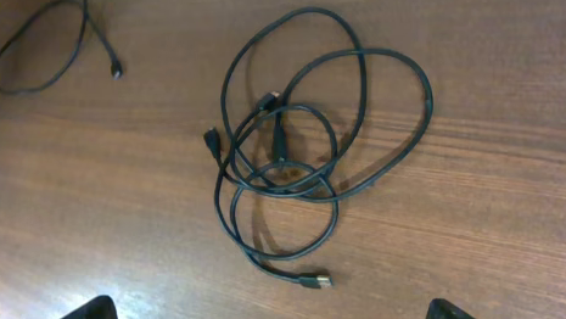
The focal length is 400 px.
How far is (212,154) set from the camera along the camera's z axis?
46.0 centimetres

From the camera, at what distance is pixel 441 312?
0.279 feet

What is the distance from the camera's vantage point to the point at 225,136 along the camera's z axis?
18.08 inches

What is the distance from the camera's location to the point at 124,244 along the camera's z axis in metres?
0.475

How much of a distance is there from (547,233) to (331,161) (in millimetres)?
181

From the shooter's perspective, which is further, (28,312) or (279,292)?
(28,312)

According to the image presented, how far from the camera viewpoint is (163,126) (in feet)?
1.658

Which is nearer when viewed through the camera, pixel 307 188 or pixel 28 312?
pixel 307 188

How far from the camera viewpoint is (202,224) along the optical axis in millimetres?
436

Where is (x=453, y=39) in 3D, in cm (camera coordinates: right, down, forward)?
(16.1, -11.3, 38.4)

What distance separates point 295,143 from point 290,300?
159mm

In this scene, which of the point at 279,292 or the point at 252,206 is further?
the point at 252,206

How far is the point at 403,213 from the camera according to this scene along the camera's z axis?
0.353 meters

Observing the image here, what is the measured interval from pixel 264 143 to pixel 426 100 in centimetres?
16.9

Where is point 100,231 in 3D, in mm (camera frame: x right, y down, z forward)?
(-236, 93, 497)

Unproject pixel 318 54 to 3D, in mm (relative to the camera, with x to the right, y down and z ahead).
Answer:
(38, -115, 442)

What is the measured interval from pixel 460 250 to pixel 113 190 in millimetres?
413

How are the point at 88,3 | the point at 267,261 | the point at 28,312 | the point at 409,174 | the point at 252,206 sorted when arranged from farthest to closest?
1. the point at 88,3
2. the point at 28,312
3. the point at 252,206
4. the point at 267,261
5. the point at 409,174

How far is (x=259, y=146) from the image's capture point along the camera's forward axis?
436mm

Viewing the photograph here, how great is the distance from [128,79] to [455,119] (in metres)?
0.432

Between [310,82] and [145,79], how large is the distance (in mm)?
248

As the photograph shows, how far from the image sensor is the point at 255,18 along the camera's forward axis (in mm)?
496

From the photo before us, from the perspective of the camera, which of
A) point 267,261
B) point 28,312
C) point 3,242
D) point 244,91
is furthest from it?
point 3,242
